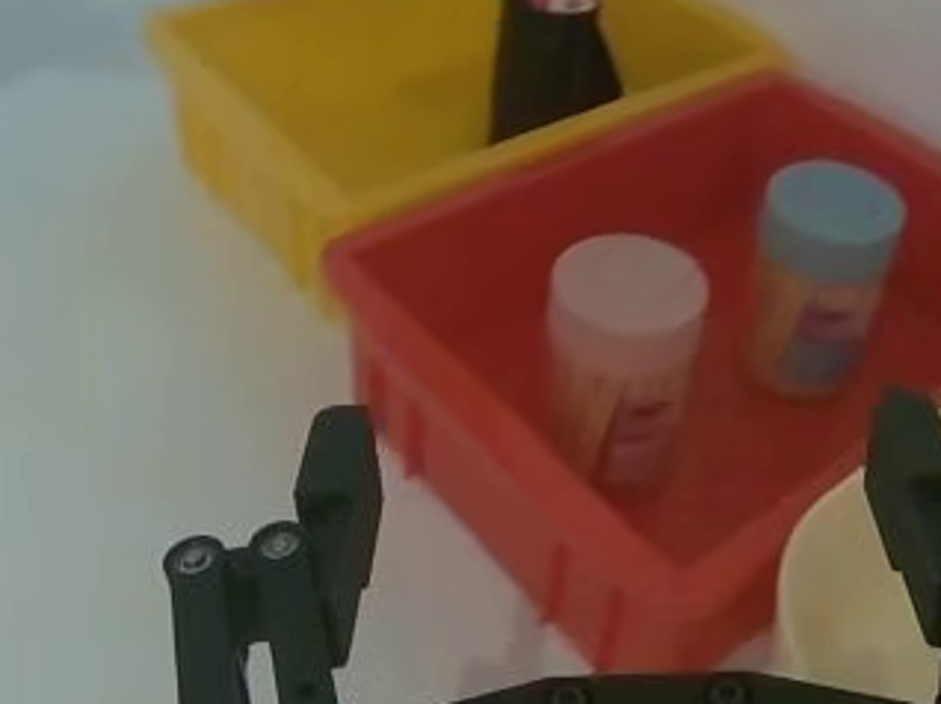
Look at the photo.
max dimension of the grey-blue-lidded canister at (830, 214): 0.09 m.
the grey-blue-lidded canister at (830, 214) width estimate: 0.04 m.
est. distance the pink-lidded canister at (625, 291) to the grey-blue-lidded canister at (830, 214): 0.09 m.
